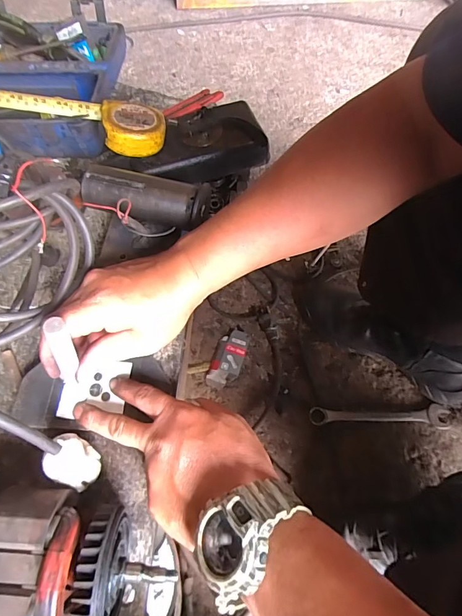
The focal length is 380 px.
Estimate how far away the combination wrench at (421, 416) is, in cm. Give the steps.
Edge pixels: (309, 412), (452, 417)
Actual span parallel to the image plane ≈ 23.5 cm
Span in pixels = √((452 − 309)² + (417 − 412)²) = 143 px
Distance from the camera = focal length × actual span ÷ span in pixels = 380 × 23.5 ÷ 143 = 62.4 cm
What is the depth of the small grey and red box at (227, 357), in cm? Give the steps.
Edge pixels: (240, 329), (217, 387)
Actual span parallel to the image plane ≈ 11.3 cm
Span in pixels = √((240 − 217)² + (387 − 329)²) = 62 px
Distance from the camera = focal length × actual span ÷ span in pixels = 380 × 11.3 ÷ 62 = 69.3 cm
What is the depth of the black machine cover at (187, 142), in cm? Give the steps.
Edge pixels: (109, 165), (255, 116)
Actual span parallel to the image plane ≈ 20.1 cm
Span in pixels = √((255 − 109)² + (165 − 116)²) = 154 px
Distance from the camera = focal length × actual span ÷ span in pixels = 380 × 20.1 ÷ 154 = 49.6 cm
